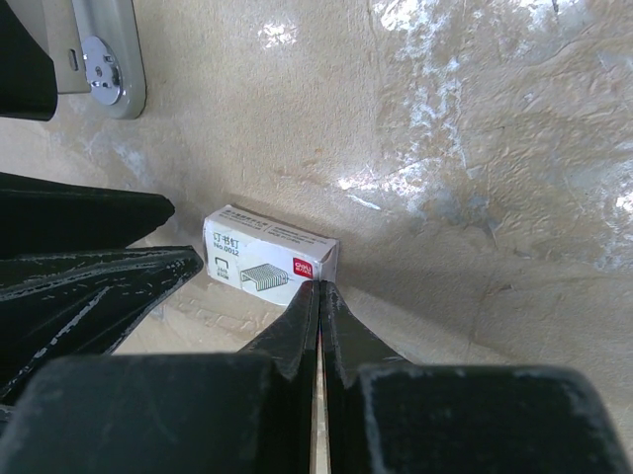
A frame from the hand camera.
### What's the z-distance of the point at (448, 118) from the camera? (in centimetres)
11.4 cm.

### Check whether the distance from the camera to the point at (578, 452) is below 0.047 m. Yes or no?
Yes.

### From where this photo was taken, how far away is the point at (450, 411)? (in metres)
0.031 m.

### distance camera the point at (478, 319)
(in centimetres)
13.4 cm.

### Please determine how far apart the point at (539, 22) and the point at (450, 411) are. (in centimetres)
10.2 cm.

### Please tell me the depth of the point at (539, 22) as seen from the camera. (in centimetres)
9.4 cm.

